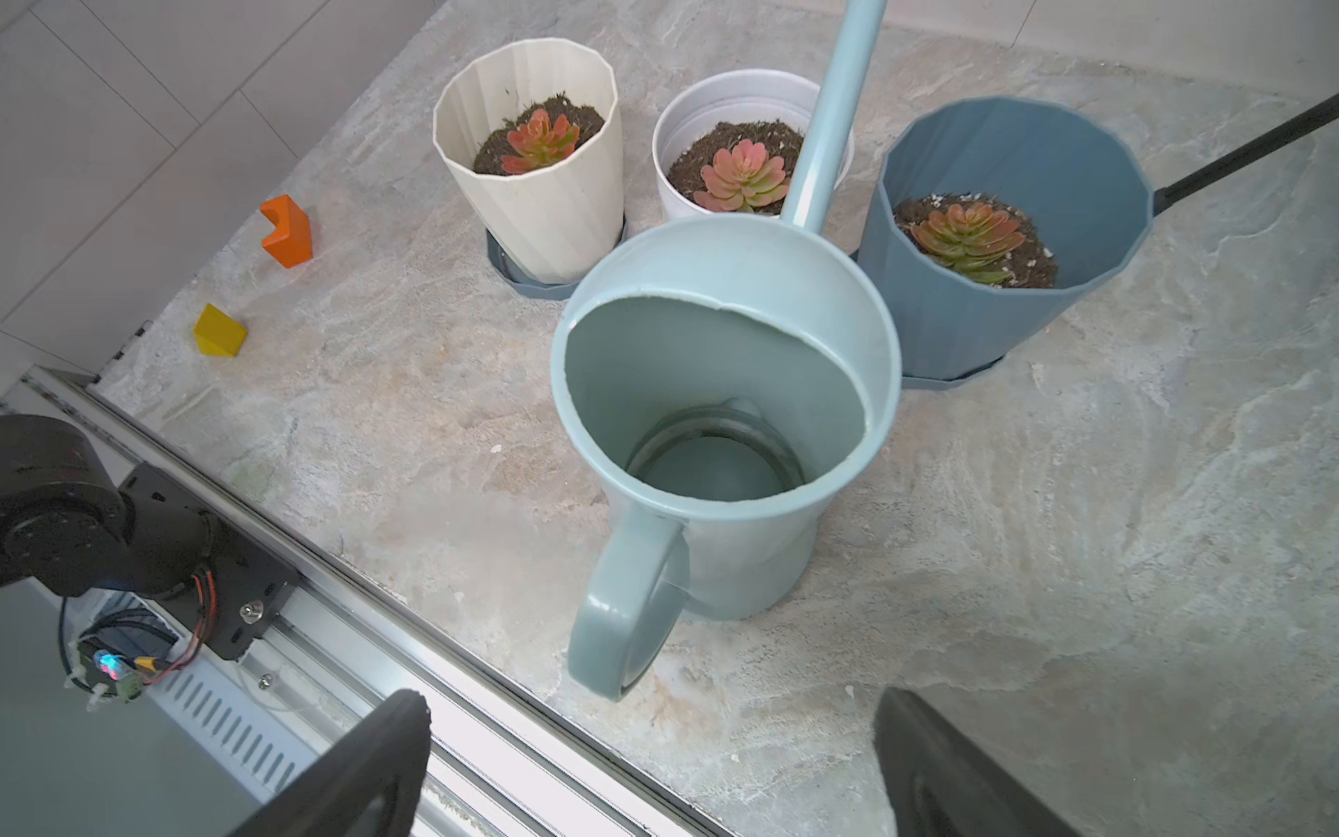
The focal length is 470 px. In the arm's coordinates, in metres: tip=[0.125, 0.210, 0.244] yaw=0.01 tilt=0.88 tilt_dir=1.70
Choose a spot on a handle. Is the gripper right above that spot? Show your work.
Handle: at (622, 602)
Spot straight below the gripper: (702, 679)
Gap right in the picture ≈ -0.014 m
Gap up in the picture ≈ 0.023 m
Picture right, in the arm's axes = (cos(yaw), sin(yaw)) = (cos(0.01), sin(0.01)) = (1.000, 0.010)
Picture up, in the arm's axes = (-sin(yaw), cos(yaw)) = (-0.010, 1.000)
Move = gap right × picture right + gap up × picture up = -0.014 × (1.000, 0.010) + 0.023 × (-0.010, 1.000) = (-0.014, 0.023) m
Goal = tip + move = (0.125, 0.210) + (-0.014, 0.023) = (0.111, 0.233) m
Distance to move = √((-0.014)² + 0.023²) = 0.027 m
Lined up (within 0.02 m)? 0.027 ≥ 0.02, so no
